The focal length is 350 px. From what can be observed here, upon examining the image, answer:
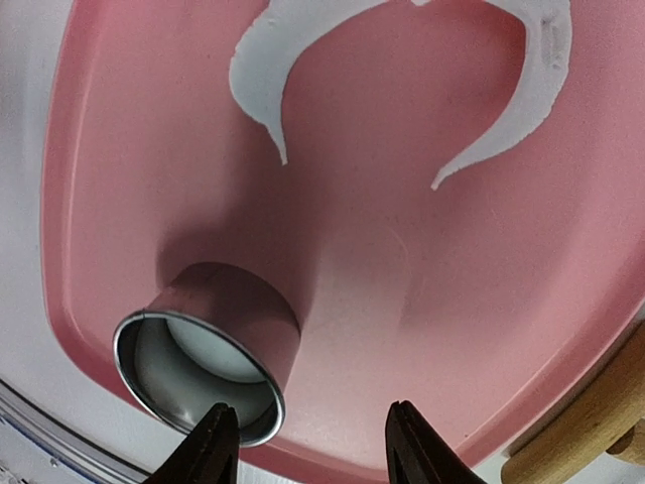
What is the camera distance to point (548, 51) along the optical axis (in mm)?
71

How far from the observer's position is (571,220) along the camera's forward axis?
0.297 feet

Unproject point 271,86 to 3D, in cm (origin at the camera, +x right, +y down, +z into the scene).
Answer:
(-1.2, -4.4, 9.1)

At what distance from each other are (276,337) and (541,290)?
0.091m

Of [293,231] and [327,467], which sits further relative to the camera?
[327,467]

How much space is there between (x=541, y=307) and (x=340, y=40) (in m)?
0.109

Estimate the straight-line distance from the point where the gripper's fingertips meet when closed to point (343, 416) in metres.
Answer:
0.054

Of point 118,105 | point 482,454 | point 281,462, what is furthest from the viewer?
point 281,462

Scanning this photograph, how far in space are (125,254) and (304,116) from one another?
0.089 meters

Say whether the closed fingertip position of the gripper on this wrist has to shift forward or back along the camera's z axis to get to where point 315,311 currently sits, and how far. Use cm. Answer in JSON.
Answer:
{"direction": "forward", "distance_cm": 2.5}

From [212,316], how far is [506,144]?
97 millimetres

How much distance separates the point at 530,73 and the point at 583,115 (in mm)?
23

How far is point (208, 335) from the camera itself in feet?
0.401

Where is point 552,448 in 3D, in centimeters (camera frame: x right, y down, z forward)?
(10.8, 9.3, 11.3)

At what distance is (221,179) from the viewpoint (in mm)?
106

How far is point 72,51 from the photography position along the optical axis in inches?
3.50

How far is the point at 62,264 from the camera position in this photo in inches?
5.33

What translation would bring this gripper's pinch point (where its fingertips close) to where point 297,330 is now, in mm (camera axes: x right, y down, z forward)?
(-9, -20, 29)

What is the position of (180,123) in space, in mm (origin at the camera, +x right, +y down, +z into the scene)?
(-43, -38, 101)

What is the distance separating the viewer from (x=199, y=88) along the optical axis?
0.095 m

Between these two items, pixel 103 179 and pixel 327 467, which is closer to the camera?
pixel 103 179

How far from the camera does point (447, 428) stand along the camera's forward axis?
0.134m

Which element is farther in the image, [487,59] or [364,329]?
[364,329]

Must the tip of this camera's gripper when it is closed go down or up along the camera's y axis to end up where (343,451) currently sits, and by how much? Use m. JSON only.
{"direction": "down", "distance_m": 0.052}

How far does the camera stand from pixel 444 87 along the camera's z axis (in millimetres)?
84

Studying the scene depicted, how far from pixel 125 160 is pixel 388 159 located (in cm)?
9.0

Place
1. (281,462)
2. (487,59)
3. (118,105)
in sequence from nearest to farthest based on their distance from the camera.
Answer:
(487,59) < (118,105) < (281,462)
